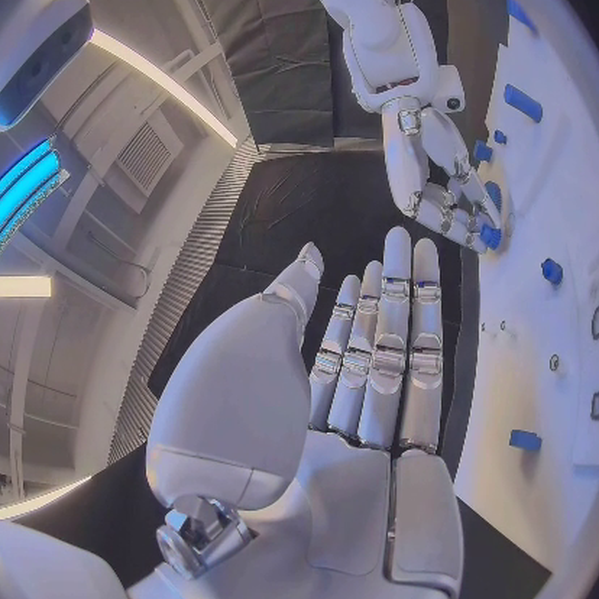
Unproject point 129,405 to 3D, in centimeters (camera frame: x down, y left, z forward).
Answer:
(64.2, 131.2, 106.0)

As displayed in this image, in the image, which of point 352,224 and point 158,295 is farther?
point 158,295

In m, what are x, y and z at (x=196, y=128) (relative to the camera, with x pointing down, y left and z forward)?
(-1.612, 1.153, 1.753)

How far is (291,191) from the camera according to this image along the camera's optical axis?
107.8cm

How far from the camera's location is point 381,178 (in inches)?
35.20

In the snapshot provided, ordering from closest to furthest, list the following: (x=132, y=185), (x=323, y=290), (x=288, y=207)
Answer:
(x=323, y=290) → (x=288, y=207) → (x=132, y=185)

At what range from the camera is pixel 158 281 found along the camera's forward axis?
136.9 centimetres

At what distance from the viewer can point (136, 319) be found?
50.51 inches

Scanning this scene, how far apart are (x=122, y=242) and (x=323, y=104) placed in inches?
76.55

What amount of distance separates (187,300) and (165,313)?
24.6 centimetres

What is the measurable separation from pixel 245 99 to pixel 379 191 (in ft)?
3.315

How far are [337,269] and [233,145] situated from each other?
167.0 cm

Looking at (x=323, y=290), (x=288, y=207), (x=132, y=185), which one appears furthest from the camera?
(x=132, y=185)

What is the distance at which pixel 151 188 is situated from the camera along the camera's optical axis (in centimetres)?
149.2

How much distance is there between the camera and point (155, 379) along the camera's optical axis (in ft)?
2.990

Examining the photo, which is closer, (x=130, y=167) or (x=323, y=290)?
(x=323, y=290)

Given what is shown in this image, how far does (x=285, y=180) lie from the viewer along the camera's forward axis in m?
1.137

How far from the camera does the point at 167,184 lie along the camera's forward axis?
159.2cm

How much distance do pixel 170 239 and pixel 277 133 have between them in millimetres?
1156

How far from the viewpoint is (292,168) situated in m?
1.153

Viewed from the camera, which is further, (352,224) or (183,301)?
(183,301)

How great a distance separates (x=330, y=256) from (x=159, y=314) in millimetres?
1285

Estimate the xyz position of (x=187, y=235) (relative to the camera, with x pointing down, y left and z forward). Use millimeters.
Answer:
(-456, 949, 1474)
